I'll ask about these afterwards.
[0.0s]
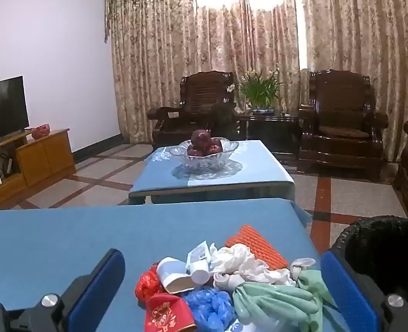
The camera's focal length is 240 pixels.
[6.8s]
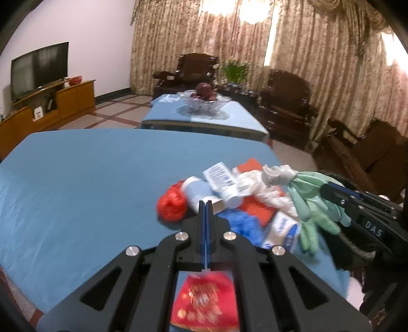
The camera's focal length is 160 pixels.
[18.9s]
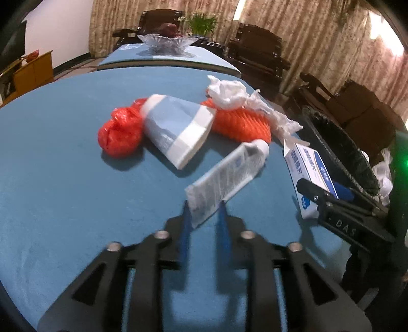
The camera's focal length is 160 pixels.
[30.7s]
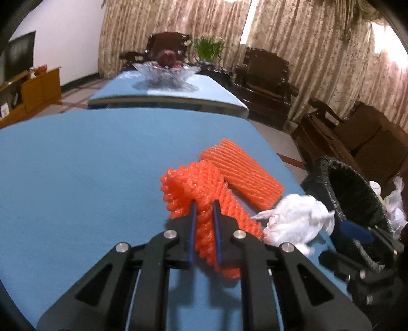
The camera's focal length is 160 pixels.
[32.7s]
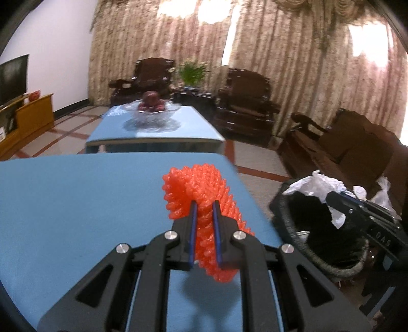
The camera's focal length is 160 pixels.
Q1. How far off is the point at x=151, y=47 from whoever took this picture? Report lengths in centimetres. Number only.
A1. 213

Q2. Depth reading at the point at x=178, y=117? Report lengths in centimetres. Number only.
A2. 82

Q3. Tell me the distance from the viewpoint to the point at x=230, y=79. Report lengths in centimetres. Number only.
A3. 223

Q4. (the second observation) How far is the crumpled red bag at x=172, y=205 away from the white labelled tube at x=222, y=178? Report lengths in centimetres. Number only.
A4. 11

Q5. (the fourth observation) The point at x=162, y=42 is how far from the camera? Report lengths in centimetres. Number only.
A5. 193

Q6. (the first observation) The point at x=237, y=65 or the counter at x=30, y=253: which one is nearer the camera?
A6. counter at x=30, y=253

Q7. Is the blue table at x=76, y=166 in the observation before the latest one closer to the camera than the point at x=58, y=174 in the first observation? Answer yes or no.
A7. Yes

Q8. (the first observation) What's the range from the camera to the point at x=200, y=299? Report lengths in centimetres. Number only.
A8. 31

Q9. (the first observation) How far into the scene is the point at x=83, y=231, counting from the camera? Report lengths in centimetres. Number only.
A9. 59

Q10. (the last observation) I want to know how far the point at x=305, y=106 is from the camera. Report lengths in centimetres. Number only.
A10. 235

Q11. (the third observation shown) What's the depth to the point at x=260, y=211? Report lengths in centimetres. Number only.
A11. 15

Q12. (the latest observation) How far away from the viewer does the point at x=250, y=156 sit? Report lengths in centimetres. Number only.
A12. 172

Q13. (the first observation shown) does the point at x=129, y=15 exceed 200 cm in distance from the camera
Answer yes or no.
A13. Yes

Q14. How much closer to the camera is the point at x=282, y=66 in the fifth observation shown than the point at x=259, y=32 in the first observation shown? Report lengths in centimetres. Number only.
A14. 49

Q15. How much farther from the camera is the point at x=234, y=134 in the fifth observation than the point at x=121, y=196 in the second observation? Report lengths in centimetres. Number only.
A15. 179

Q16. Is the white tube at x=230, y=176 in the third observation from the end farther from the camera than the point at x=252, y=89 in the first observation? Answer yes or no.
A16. No

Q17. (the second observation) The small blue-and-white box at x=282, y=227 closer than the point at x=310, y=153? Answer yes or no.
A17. Yes

